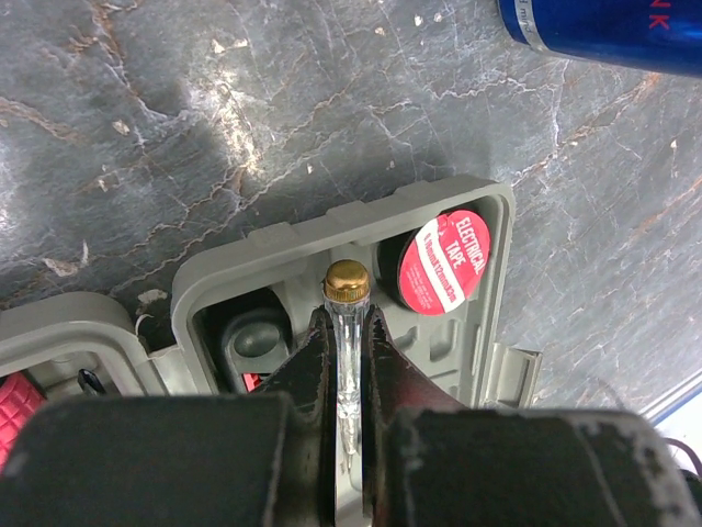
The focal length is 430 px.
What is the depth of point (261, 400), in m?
0.034
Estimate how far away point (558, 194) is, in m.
0.205
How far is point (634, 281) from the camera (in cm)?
29.3
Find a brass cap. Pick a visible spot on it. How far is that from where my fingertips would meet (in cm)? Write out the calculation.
Where the fingertips would meet: at (351, 321), depth ≈ 14.9 cm
Brass cap: at (347, 282), depth ≈ 12.8 cm
Forward = object depth - fingertip depth = 12.8 - 14.9 = -2.1 cm
Right of the fingertips ≈ -0.1 cm
Down from the fingertips ≈ -1.4 cm
Straight-line distance = √(forward² + right² + down²) = √((-2.1)² + (-0.1)² + (-1.4)²) = 2.5 cm
